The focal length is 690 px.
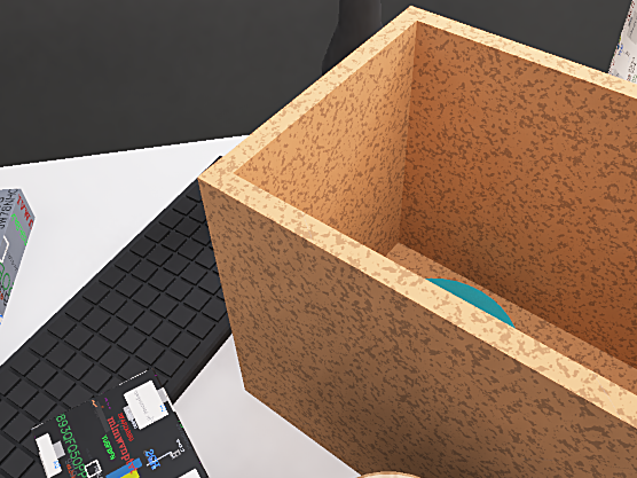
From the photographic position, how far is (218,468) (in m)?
0.475

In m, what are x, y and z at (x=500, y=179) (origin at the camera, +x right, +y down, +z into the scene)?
(0.126, -0.041, 0.479)

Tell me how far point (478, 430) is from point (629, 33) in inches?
17.97

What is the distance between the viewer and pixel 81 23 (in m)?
0.808

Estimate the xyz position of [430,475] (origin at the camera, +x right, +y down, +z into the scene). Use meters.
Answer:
(0.064, 0.135, 0.396)

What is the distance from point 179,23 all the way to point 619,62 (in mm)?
497

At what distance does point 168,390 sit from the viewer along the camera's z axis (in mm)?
500

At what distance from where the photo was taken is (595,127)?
406mm

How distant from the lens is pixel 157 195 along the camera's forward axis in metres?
0.653

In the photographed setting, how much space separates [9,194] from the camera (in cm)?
60.3

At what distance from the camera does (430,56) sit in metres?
0.449

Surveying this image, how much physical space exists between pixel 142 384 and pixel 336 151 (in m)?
0.186

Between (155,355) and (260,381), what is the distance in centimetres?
9.1

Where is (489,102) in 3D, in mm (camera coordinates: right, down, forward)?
(110, -88, 442)

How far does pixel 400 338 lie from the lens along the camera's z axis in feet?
1.053

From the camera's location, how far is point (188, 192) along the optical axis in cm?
63.5

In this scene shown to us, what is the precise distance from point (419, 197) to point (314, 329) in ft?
0.682

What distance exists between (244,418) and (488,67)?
29.5 centimetres
